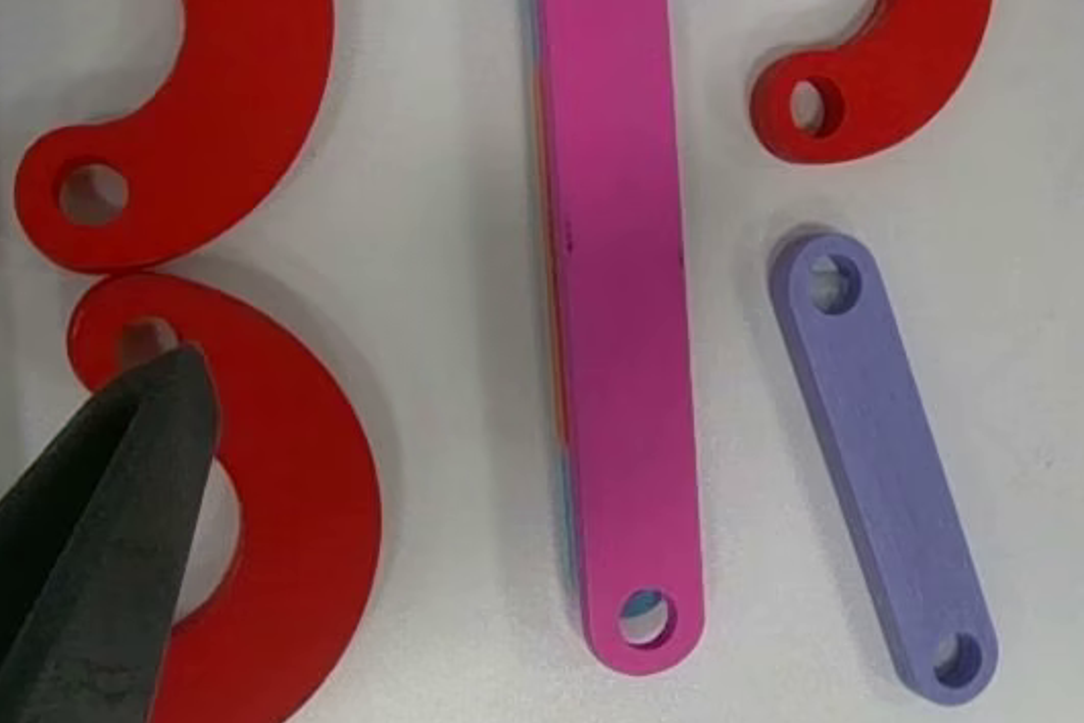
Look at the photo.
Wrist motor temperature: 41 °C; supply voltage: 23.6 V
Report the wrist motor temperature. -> The wrist motor temperature is 41 °C.
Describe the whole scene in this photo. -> Several flat, colourful pieces with round holes near their ends lie on a pale surface. There are curved red pieces, a long magenta bar stacked on other coloured pieces, and a shorter lilac bar. Dark gripper jaws reach in from the lower left over one of the red pieces.
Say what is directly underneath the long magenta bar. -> Other coloured pieces, orange and blue
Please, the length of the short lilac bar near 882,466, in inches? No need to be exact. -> The longest visible dimension of the short lilac bar near 882,466 is 3 inches.
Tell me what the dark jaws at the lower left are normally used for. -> Gripping and picking up objects
